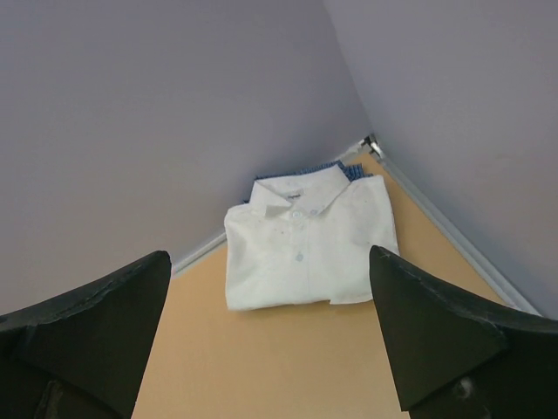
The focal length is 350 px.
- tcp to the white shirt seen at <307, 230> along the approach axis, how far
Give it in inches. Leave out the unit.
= 9.6
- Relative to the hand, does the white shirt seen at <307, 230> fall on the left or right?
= right
